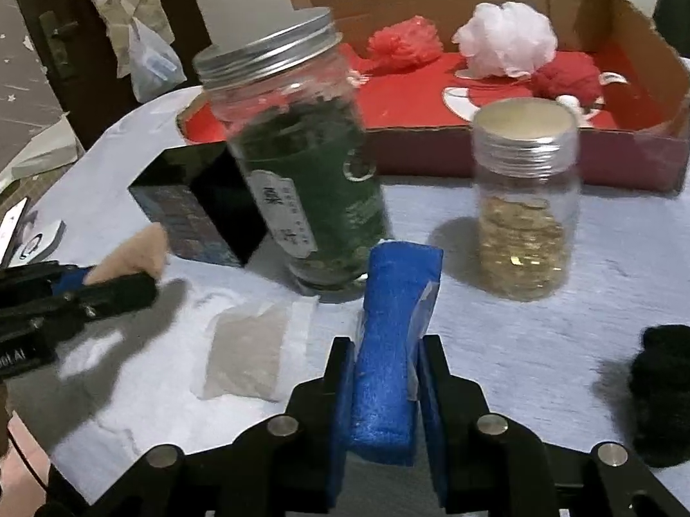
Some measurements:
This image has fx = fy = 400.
If the camera were focused on the jar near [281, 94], would switching to the red plush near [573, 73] mean focusing nearer? No
If this photo were rotated 180 degrees, would the red plush end up right of centre? No
A sideways reach starts at the jar and ends at the red plush. Which image direction is that, left or right? Right
For a time-of-flight sensor at the lens, would the red plush or the jar return its echo later? Answer the jar or the red plush. The red plush
